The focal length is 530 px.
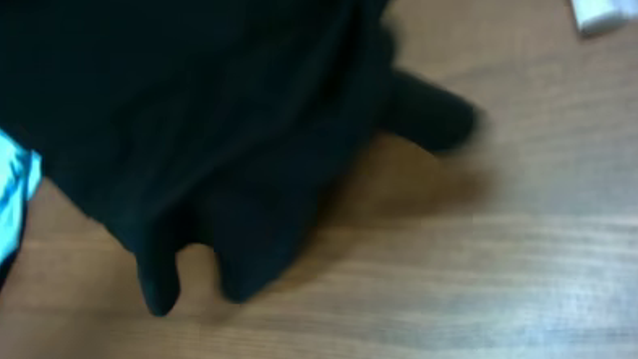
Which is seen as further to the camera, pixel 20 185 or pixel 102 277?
pixel 20 185

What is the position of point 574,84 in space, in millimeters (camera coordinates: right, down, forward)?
(176, -65, 366)

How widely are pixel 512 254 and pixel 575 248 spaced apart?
38 millimetres

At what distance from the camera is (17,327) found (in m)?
0.519

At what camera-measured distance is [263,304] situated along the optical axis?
0.408 metres

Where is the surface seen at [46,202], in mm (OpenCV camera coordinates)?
(-298, 26, 567)

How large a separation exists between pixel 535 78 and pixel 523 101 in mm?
19

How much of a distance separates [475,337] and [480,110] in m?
0.162

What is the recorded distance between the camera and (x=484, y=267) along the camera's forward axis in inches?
13.64

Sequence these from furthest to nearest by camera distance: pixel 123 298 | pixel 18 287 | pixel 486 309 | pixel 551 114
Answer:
1. pixel 18 287
2. pixel 123 298
3. pixel 551 114
4. pixel 486 309

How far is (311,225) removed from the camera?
1.358 ft

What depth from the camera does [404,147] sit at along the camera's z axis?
1.327 feet

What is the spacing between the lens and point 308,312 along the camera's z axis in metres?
0.389

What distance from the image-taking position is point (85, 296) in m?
0.493

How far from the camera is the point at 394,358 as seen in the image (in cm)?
35.0

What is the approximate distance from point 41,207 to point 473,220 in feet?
1.509

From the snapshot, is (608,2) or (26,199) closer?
(608,2)

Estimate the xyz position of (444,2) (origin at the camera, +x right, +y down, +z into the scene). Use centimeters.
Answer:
(10.2, -14.4, 43.7)

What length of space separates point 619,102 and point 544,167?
0.063m

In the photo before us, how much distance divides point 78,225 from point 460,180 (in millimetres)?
384

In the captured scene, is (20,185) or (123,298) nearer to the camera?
(123,298)

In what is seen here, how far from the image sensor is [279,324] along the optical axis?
396 millimetres

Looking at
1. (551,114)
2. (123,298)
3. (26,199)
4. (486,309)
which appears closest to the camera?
(486,309)
